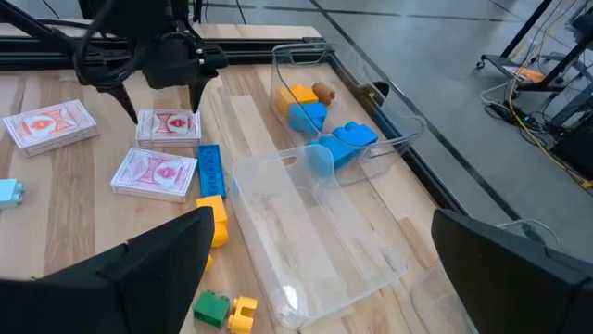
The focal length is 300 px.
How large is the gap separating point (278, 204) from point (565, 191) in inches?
99.68

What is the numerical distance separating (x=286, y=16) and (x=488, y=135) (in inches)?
83.55

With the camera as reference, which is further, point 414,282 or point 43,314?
point 414,282

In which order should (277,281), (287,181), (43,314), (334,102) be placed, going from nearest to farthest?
(43,314) < (277,281) < (287,181) < (334,102)

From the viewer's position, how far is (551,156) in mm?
2348

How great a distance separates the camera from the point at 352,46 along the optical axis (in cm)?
283.1

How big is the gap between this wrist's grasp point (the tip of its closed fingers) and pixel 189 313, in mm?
279

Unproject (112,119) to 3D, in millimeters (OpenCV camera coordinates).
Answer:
(-288, -77, 472)

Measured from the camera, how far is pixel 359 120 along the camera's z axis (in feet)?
2.008

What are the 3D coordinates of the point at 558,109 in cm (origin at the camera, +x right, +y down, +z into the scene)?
(243.5, -54.9, 278.4)

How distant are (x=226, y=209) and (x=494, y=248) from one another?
366mm

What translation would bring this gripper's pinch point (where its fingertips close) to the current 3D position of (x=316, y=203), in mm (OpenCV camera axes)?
(20, 34, 343)

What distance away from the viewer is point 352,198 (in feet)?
1.559

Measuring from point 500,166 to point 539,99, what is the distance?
4.636 feet

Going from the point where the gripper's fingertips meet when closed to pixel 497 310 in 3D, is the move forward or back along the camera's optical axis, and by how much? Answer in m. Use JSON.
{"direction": "back", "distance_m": 0.031}

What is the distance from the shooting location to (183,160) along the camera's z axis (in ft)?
1.401

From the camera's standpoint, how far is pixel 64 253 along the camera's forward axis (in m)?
0.330

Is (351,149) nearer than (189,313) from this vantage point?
No

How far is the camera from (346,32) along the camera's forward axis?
302.6cm

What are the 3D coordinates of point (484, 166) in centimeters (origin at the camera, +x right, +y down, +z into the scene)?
(129.8, -1.1, 207.4)

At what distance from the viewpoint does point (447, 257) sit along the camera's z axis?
0.321 ft

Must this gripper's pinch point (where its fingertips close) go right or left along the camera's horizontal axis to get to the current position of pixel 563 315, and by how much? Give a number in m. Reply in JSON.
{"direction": "right", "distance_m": 0.044}

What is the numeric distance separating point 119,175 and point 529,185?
97.48 inches

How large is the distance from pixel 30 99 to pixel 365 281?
0.563 m

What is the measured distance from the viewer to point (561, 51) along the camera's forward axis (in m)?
3.225

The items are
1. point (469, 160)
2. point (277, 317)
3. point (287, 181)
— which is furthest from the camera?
point (469, 160)

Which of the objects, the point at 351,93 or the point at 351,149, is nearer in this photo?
the point at 351,149
